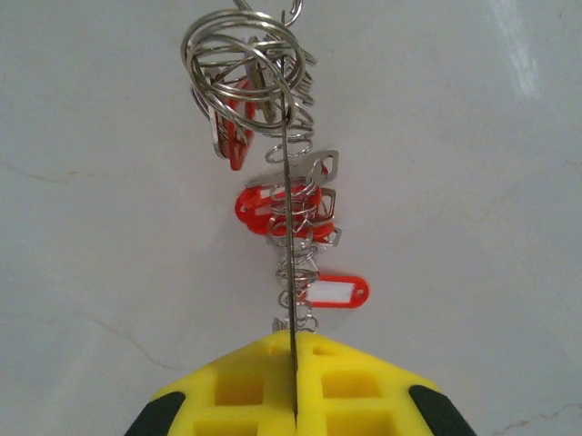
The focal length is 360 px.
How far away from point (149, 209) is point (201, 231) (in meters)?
0.03

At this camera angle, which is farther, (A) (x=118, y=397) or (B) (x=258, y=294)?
(A) (x=118, y=397)

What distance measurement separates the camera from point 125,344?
26.2 cm

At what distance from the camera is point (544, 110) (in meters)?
0.18

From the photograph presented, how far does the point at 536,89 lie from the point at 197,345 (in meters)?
0.26

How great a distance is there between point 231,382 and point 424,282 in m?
0.19

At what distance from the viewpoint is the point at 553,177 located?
196 millimetres

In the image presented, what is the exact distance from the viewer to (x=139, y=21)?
165 mm

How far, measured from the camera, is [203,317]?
248 millimetres

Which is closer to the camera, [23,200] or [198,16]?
[198,16]

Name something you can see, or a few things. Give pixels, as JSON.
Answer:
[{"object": "keyring", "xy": [307, 183]}]

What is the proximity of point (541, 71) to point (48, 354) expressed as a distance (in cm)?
36.5

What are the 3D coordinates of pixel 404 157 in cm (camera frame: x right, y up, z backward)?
(6.1, 3.2, -19.3)

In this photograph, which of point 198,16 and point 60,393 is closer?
point 198,16

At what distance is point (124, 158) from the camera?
0.643 ft

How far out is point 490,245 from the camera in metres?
0.22

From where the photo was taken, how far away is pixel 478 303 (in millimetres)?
237

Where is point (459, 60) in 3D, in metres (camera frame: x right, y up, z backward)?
(0.081, 0.076, -0.170)
